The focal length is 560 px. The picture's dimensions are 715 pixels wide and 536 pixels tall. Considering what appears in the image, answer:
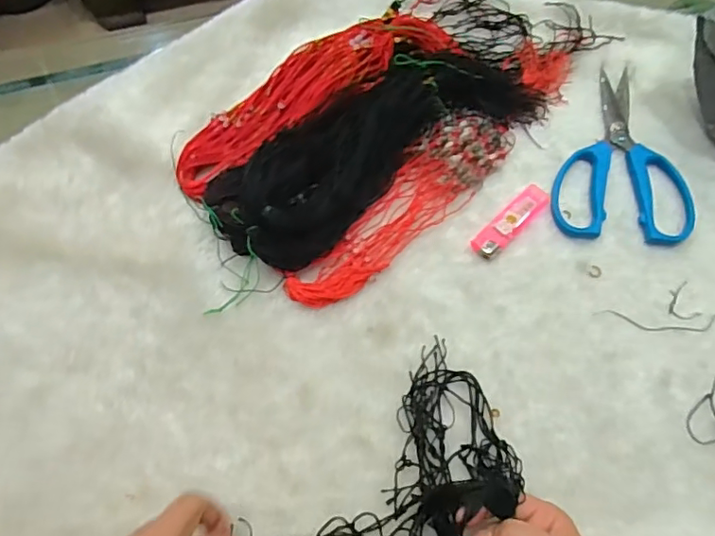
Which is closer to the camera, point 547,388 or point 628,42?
point 547,388

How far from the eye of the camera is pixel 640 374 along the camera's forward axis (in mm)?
432

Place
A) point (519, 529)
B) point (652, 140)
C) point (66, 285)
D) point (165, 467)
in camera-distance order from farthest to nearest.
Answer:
point (652, 140) > point (66, 285) > point (165, 467) > point (519, 529)

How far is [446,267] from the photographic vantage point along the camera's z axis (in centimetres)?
46.9

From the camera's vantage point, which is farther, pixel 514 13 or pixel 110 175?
pixel 514 13

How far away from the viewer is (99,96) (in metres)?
0.51

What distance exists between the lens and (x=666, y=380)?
0.43 m

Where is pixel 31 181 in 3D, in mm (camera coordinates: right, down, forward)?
(-278, -73, 491)

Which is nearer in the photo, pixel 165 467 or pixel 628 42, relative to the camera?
pixel 165 467

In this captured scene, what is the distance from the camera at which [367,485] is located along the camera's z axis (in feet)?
1.32

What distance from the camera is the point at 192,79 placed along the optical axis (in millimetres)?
521

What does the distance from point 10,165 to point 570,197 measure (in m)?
0.48

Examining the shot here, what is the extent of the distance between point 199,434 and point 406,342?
0.571 ft

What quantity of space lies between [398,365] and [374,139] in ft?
0.61

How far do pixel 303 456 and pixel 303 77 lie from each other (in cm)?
31.2

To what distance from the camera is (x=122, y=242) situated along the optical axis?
47.2cm

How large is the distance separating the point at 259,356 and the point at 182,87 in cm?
25.6

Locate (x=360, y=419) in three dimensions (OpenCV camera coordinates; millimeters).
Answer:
(3, 115, 420)

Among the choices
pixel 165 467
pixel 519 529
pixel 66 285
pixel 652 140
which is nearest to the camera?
pixel 519 529

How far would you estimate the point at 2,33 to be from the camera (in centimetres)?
166.8

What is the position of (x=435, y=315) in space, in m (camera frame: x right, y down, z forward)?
(0.063, 0.039, 0.453)

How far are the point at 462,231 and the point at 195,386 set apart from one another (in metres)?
0.25

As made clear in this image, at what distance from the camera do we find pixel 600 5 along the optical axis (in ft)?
1.79
